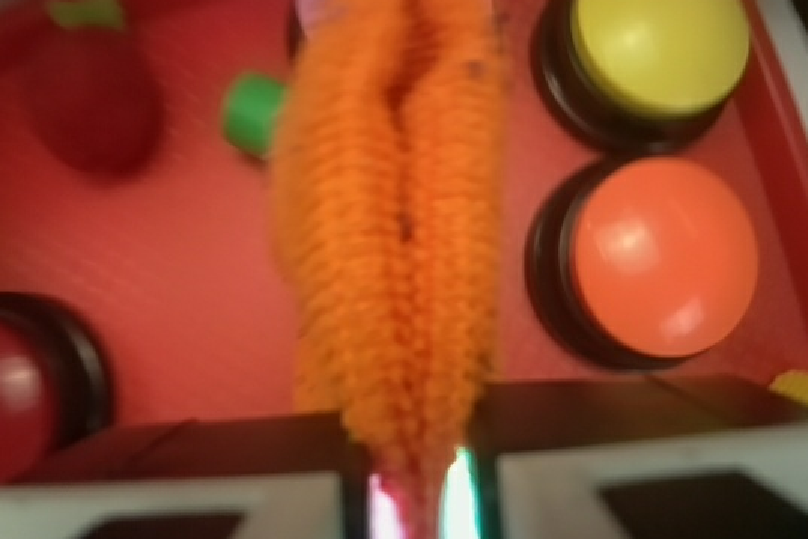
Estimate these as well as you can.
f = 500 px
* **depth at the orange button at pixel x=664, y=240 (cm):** 17.3
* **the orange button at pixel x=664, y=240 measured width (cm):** 7.1
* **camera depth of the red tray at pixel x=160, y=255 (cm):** 19.4
